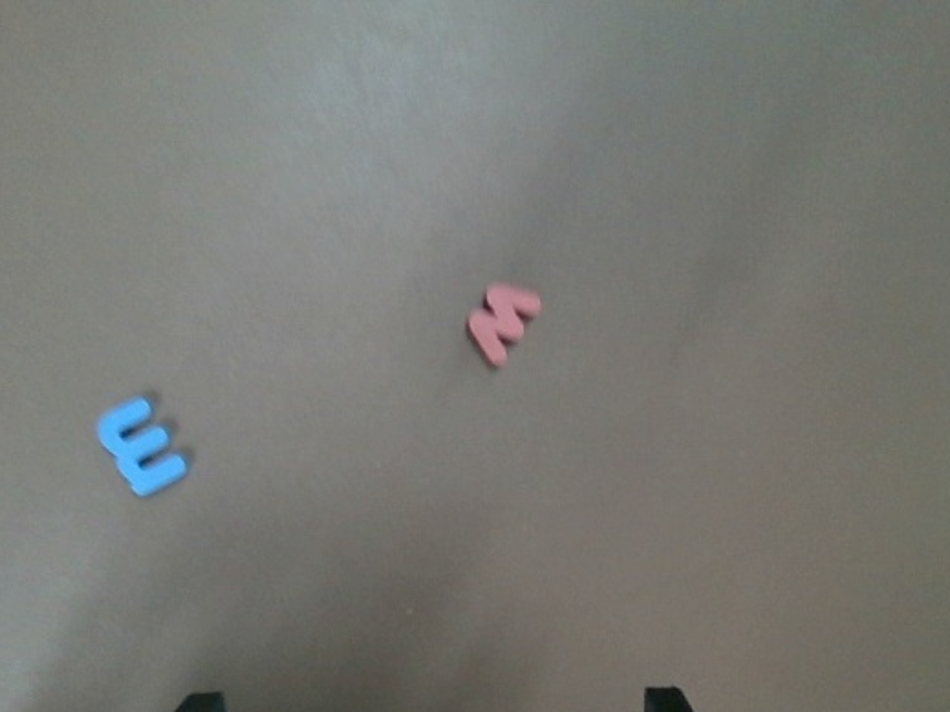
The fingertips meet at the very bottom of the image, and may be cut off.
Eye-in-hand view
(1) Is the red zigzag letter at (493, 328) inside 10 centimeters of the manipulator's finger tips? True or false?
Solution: false
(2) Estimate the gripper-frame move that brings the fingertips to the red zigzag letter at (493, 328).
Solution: right 1.7 centimeters, then up 9.2 centimeters, then forward 16.6 centimeters
